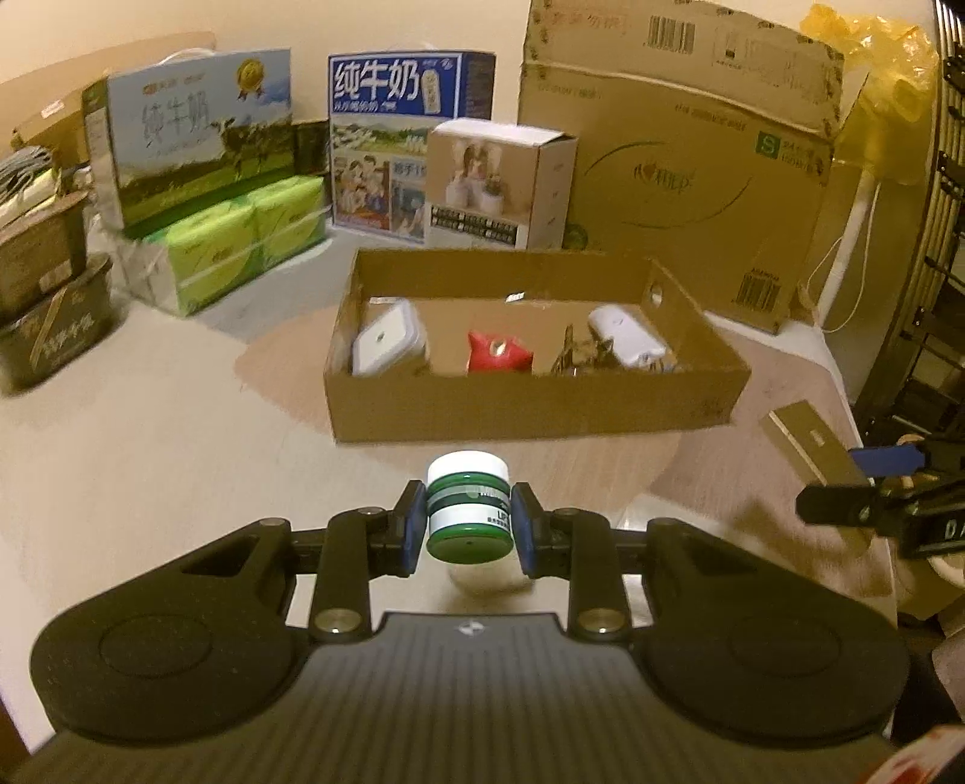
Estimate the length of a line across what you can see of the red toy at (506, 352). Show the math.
True span ≈ 4.4 cm
Edge pixels: (470, 352), (531, 353)
Span in the image = √((531 - 470)² + (353 - 352)²) = 61 px
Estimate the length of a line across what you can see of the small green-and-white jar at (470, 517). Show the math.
True span ≈ 3.9 cm
Edge pixels: (470, 450), (470, 565)
Span in the image = 565 - 450 = 115 px
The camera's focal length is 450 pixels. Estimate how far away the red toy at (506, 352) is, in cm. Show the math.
Depth = focal length × true span / span in the image = 450 × 4.4 / 61 = 32.5 cm
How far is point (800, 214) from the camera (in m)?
0.402
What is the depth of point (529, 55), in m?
0.449
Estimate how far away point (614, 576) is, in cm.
7.3
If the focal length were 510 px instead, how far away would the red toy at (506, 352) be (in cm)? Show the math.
Depth = focal length × true span / span in the image = 510 × 4.4 / 61 = 36.8 cm
